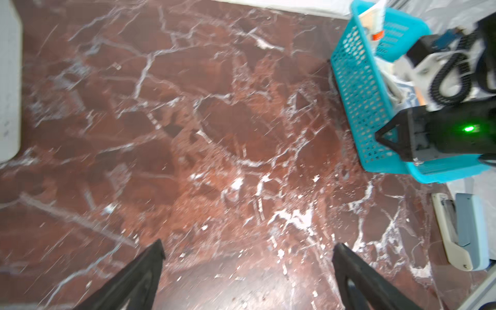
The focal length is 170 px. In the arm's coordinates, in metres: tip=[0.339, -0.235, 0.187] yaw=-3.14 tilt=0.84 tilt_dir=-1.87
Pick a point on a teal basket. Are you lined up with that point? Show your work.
Teal basket: at (360, 83)
Spot straight below the gripper: (207, 232)
Offset right in the picture ≈ 0.278 m
Offset up in the picture ≈ 0.258 m
Picture right, in the arm's axes = (cos(yaw), sin(yaw)) = (cos(-3.14), sin(-3.14)) = (-1.000, -0.002)
Picture up, in the arm's axes = (-sin(yaw), cos(yaw)) = (0.002, -1.000)
Move = offset right * picture right + offset up * picture up = 0.278 * (-1.000, -0.002) + 0.258 * (0.002, -1.000) = (-0.277, -0.259) m
Target = tip + move = (0.339, -0.235) + (-0.277, -0.259) = (0.062, -0.494) m
Distance to move = sqrt((-0.277)^2 + (-0.259)^2) = 0.379 m
Lined up (within 0.02 m)? 0.379 >= 0.02, so no
